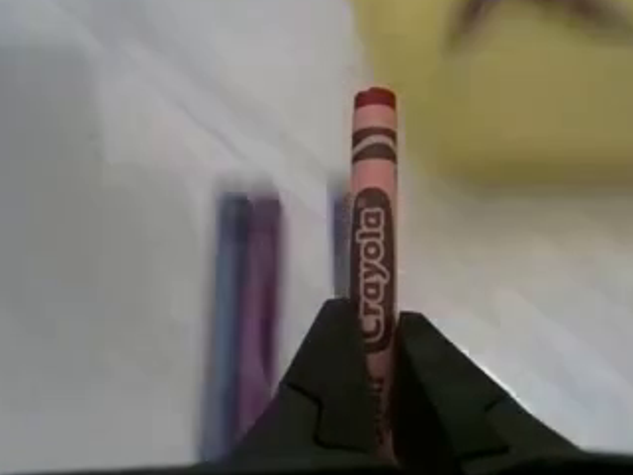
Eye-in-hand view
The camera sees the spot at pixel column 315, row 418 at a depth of 6.8 centimetres.
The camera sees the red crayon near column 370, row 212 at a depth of 10.6 centimetres.
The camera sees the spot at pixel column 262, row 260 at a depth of 20.0 centimetres.
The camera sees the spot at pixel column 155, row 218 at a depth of 21.1 centimetres.
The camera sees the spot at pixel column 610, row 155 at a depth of 19.7 centimetres.
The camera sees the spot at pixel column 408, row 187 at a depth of 20.3 centimetres.
